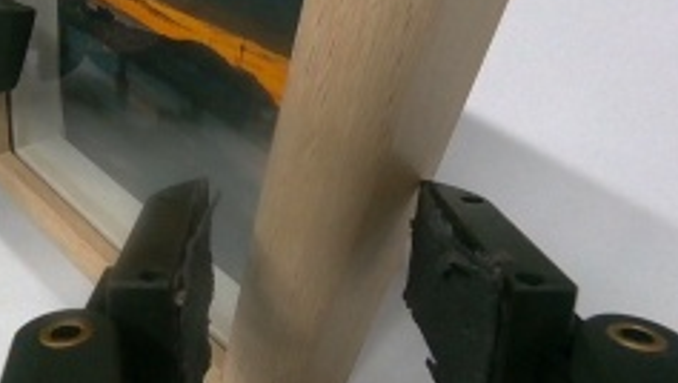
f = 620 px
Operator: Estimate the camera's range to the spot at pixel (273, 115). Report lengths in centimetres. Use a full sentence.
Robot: The spot at pixel (273, 115) lies at roughly 9.6 cm from the camera.
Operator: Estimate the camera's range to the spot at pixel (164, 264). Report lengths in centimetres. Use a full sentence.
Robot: The distance from the camera to the spot at pixel (164, 264) is 7.2 cm.
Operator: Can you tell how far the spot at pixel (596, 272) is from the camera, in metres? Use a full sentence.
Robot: The distance between the lens and the spot at pixel (596, 272) is 0.165 m.
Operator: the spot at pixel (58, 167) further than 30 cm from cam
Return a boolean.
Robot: False
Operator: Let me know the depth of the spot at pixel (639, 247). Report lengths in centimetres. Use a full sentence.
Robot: The spot at pixel (639, 247) lies at roughly 17.0 cm from the camera.
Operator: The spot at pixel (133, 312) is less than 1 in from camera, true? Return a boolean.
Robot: False
